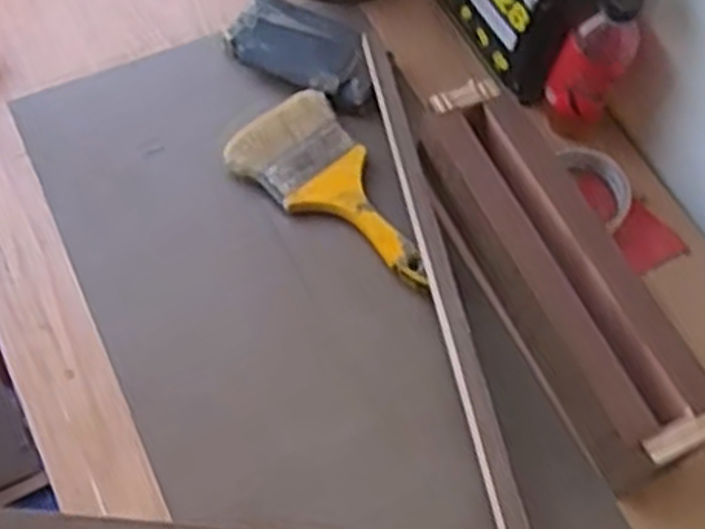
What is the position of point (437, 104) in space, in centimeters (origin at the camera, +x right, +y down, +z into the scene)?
(7.2, -13.6, 82.0)

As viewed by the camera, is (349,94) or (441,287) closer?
(441,287)

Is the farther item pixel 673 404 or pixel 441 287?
pixel 441 287

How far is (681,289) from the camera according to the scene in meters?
0.872

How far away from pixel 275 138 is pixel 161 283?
168mm

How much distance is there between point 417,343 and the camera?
0.815 meters

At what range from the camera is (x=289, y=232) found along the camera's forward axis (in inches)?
33.80

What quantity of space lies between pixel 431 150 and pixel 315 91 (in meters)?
0.144

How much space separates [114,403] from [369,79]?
37.7 cm

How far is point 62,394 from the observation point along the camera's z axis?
2.567ft

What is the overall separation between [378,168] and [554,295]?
0.693 ft

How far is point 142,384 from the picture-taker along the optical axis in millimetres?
791

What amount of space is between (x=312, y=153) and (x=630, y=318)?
311 millimetres

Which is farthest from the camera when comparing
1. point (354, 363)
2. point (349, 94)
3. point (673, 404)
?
point (349, 94)

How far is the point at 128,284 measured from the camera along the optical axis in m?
0.830

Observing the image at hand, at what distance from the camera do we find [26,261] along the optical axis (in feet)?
2.740

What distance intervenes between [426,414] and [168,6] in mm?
498

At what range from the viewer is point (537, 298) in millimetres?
799

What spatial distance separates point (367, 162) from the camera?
2.981 feet

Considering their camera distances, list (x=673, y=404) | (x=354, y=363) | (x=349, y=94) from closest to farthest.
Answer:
(x=673, y=404), (x=354, y=363), (x=349, y=94)

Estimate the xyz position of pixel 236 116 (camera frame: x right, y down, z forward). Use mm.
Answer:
(-109, -139, 905)

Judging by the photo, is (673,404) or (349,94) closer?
(673,404)

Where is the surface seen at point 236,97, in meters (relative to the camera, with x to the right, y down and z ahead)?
(-0.110, -0.158, 0.914)
